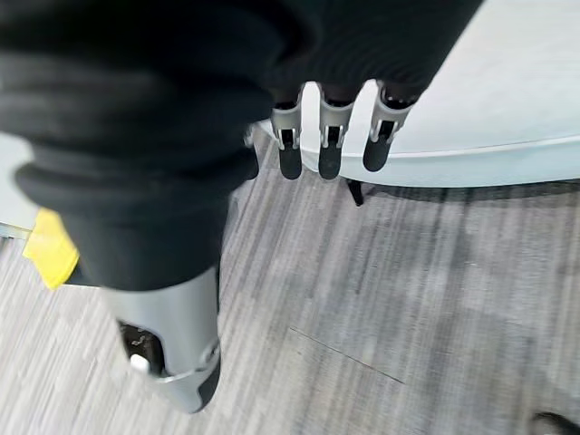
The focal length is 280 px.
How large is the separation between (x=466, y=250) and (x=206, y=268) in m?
0.603

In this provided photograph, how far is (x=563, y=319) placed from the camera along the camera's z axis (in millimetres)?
434

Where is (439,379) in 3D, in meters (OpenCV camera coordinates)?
(0.283, 0.260, 0.497)

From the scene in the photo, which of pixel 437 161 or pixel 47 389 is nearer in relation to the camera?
pixel 437 161

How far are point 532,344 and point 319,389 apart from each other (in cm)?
38.1

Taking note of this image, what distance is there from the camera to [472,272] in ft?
1.708

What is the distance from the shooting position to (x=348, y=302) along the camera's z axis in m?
0.626

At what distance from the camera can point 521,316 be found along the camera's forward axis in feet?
1.521

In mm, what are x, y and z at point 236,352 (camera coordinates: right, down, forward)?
(-106, 318, 737)

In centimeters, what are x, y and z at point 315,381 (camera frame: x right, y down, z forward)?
(8.3, 32.3, 60.6)

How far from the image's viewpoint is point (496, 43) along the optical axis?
263mm

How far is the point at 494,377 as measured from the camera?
0.459 metres

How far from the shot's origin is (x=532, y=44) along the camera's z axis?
0.246 metres

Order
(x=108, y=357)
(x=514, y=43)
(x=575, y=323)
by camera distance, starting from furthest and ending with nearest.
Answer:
(x=108, y=357) > (x=575, y=323) > (x=514, y=43)

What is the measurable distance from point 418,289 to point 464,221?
0.524ft

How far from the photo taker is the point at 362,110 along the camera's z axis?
1.128 ft

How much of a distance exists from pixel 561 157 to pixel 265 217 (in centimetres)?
64.8

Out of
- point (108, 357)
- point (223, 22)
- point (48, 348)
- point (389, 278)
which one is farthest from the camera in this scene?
point (48, 348)

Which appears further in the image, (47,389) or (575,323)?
(47,389)

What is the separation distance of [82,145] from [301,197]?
2.492 ft

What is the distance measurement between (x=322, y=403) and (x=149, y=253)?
64.9 centimetres

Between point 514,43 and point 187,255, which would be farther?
point 514,43

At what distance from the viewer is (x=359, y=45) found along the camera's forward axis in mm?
60
